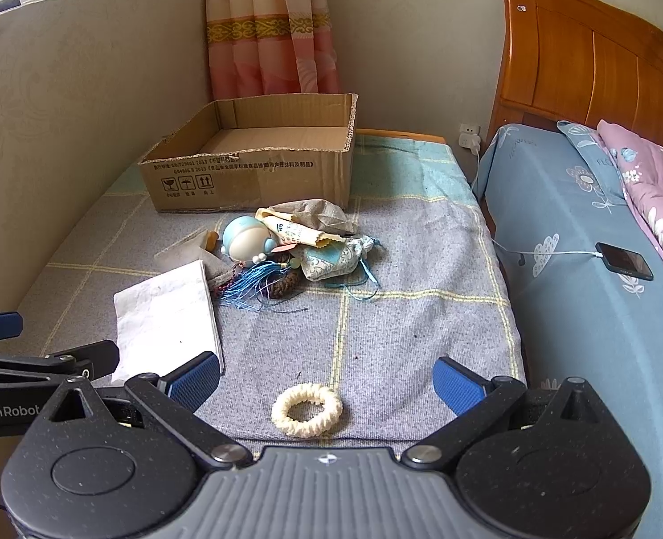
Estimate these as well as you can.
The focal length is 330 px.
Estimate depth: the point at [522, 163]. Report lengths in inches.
roughly 32.0 in
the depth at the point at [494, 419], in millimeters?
roughly 66 mm
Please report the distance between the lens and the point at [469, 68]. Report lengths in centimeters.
roughly 102.5 cm
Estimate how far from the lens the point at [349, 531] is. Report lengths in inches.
roughly 1.5 in
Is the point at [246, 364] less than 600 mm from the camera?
yes
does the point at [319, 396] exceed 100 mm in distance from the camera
yes
